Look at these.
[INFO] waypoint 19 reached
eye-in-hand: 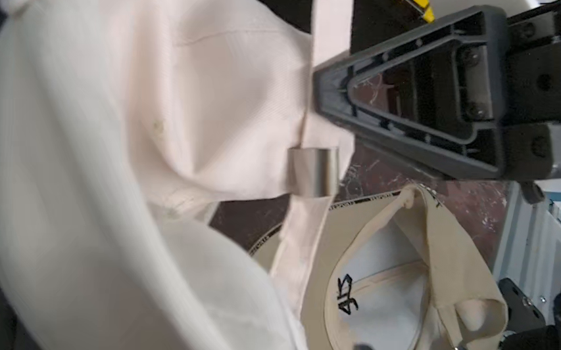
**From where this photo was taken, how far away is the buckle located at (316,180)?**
0.15 metres.

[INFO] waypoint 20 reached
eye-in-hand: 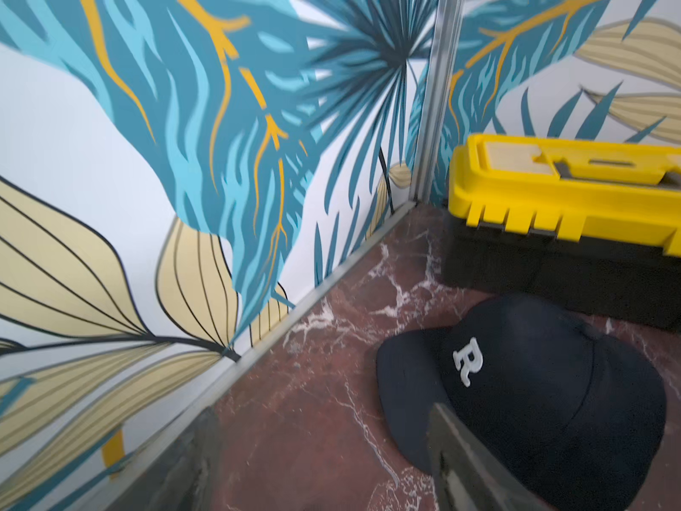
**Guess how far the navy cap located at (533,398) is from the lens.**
The navy cap located at (533,398) sits about 0.26 metres away.

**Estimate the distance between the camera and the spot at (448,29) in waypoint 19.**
The camera is 0.17 metres from the spot at (448,29) in waypoint 19.

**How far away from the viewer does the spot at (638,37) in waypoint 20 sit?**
Estimated at 0.41 metres.

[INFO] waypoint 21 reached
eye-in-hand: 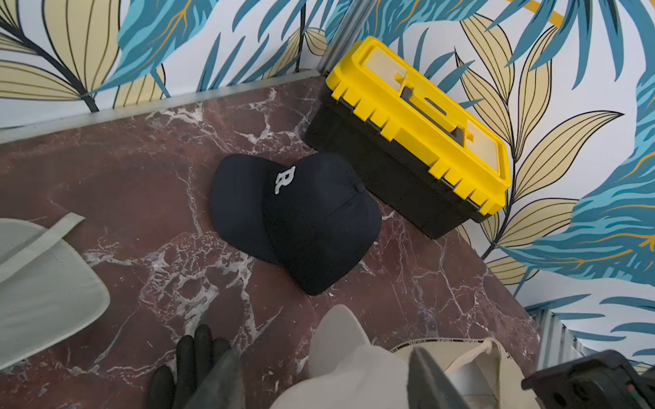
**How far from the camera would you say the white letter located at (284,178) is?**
About 0.46 metres.

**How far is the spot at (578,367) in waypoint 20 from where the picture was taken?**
The depth is 0.26 metres.

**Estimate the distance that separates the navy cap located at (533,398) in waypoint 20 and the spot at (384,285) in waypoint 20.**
It comes to 0.25 metres.

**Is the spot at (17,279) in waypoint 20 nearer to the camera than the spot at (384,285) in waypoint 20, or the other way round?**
The spot at (17,279) in waypoint 20 is nearer.

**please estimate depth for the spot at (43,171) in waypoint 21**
About 0.38 metres.

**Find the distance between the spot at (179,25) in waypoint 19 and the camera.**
0.14 metres or so.

